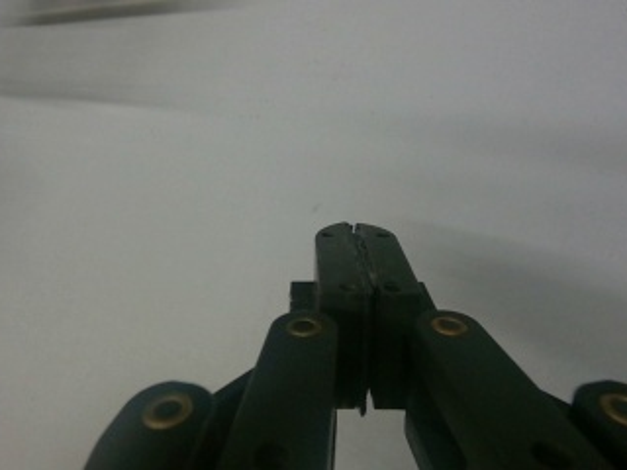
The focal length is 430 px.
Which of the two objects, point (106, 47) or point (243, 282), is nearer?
point (243, 282)

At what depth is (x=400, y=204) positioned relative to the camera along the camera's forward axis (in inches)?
6.47

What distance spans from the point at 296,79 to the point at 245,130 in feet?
0.117

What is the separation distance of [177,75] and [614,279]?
0.786 feet

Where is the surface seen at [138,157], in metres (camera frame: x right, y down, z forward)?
(-0.101, -0.044, 0.244)

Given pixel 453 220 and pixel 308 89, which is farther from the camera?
pixel 308 89

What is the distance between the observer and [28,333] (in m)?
0.236

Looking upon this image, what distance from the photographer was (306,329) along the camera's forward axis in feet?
0.240

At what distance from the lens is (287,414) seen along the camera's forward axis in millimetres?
54

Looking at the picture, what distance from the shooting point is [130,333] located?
0.203 meters

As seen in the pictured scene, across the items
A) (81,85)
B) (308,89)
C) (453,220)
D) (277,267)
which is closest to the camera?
(453,220)

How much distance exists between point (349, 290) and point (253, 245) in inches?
4.45

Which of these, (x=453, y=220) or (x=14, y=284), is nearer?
(x=453, y=220)

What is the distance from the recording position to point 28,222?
0.272m

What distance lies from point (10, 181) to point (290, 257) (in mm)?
242

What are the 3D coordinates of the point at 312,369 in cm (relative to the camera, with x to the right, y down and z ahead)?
(0.0, 2.0, 6.3)

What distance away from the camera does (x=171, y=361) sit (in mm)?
187

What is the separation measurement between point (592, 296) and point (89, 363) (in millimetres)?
215

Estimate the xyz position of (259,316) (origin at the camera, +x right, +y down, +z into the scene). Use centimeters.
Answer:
(-2.2, 3.3, 17.5)

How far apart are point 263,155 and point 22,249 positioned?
17.6 centimetres

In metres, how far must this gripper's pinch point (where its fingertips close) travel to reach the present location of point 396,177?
0.068

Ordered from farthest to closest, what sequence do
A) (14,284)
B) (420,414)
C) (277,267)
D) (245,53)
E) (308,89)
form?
(14,284)
(245,53)
(308,89)
(277,267)
(420,414)

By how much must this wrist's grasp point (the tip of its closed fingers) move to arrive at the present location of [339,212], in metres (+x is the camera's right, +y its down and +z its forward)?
(0.002, -0.016, 0.063)

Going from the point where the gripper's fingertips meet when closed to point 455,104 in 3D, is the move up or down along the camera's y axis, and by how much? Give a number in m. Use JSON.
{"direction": "up", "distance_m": 0.058}

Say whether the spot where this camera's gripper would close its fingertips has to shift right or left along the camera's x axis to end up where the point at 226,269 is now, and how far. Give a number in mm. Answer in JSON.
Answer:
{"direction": "left", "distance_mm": 48}

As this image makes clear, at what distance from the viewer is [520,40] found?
16.5 centimetres

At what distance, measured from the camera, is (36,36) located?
1.174 ft
